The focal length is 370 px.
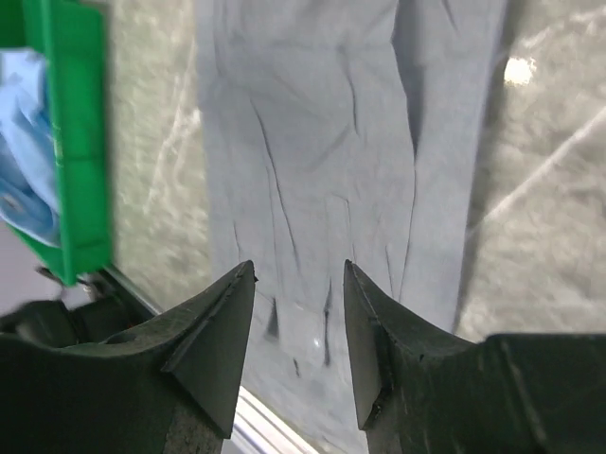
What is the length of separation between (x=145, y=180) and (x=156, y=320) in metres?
0.400

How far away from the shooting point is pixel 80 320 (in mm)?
484

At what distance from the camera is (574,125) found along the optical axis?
0.189m

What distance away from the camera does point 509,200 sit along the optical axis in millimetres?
215

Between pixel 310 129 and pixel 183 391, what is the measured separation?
9.34 inches

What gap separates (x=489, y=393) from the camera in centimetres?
3.4

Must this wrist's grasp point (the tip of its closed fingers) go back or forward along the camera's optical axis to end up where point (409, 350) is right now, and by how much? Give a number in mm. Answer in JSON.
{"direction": "back", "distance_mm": 86}

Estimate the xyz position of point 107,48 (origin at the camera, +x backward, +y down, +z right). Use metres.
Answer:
(-0.435, -0.209, -0.240)

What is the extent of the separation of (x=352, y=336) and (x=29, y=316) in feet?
1.565

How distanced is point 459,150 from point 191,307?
0.189 metres

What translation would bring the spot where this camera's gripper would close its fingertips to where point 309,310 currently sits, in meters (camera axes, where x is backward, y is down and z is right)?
(-0.181, 0.057, 0.004)

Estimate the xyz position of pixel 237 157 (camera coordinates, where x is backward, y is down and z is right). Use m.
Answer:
(-0.342, -0.062, -0.067)

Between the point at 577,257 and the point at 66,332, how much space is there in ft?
1.719

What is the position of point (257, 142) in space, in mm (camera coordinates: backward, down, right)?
(-322, -72, -46)

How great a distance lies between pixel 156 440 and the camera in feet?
0.214

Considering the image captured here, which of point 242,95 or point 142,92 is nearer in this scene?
point 242,95

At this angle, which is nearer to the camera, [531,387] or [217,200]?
[531,387]

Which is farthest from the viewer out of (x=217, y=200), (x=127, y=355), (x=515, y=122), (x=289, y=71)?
(x=217, y=200)

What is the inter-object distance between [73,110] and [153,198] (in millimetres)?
140

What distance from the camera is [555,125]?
19.4cm

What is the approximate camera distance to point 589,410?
0.097ft

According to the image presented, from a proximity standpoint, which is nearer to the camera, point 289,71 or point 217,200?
point 289,71

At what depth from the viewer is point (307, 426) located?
0.365m

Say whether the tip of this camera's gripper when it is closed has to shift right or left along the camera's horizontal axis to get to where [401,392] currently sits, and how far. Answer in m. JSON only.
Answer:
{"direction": "right", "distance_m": 0.019}

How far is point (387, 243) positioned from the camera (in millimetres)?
266

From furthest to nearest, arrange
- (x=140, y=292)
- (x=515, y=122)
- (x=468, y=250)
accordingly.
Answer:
(x=140, y=292)
(x=468, y=250)
(x=515, y=122)

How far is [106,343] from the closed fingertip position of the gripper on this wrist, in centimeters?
8.6
